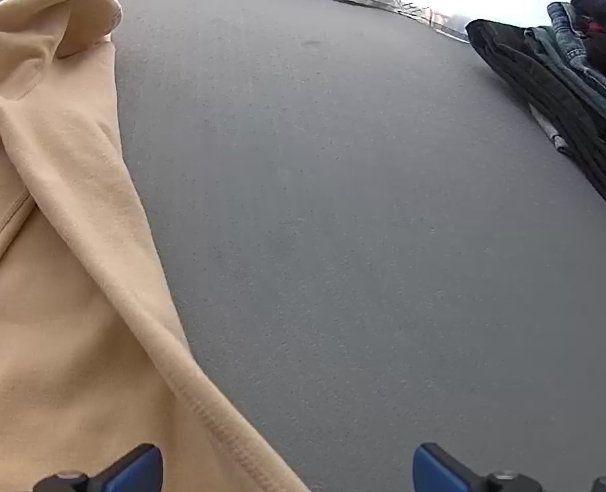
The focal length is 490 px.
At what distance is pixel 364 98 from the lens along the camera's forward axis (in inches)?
16.18

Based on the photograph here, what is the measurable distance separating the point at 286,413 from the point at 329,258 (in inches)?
3.76

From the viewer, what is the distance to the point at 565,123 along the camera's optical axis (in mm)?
468

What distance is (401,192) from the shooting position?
32.6 centimetres

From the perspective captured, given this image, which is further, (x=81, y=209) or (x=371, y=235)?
(x=371, y=235)

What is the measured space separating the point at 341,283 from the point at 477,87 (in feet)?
1.292

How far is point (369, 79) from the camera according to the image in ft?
1.466

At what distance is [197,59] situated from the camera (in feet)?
1.280

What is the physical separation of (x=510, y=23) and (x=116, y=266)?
0.717 meters

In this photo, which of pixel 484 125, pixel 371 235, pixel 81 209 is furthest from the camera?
pixel 484 125

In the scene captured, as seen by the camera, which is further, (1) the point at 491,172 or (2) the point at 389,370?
(1) the point at 491,172

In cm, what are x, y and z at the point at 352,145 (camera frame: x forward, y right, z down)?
(35.1, 3.5, -7.4)

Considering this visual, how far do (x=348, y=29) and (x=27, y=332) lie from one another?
49.2 cm

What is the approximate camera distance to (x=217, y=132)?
1.041 feet

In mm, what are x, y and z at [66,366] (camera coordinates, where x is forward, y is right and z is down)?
(174, -94, 45)

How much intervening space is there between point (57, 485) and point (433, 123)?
0.409 m

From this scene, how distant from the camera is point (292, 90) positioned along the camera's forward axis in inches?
15.22

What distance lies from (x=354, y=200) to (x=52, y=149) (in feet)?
0.583

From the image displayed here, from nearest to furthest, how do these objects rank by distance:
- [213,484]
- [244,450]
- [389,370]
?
[244,450]
[213,484]
[389,370]

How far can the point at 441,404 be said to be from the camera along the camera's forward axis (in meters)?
0.216

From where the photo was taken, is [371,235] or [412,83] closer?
[371,235]

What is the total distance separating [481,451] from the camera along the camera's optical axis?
20.3 cm

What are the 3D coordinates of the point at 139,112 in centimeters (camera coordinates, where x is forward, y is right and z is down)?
(31.5, -11.0, -9.5)
